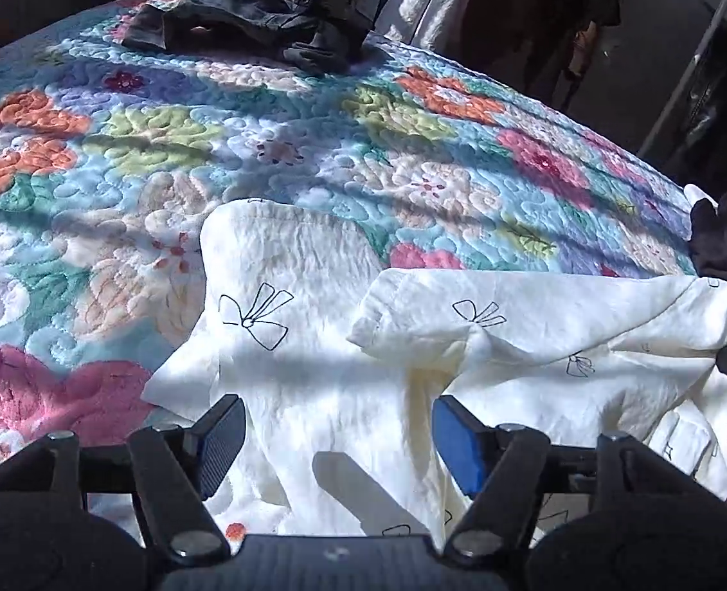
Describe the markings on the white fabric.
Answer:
It has scattered bow-like shapes drawn in thin black outlines.
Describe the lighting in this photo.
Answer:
Bright sunlight with strong shadows
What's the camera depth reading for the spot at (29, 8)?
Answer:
approximately 0.690 m
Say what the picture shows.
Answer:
A two-jawed gripper is held over white clothing lying on a colourful floral quilt, with dark fabric at the far side.
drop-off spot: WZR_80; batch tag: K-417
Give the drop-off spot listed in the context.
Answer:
WZR_80
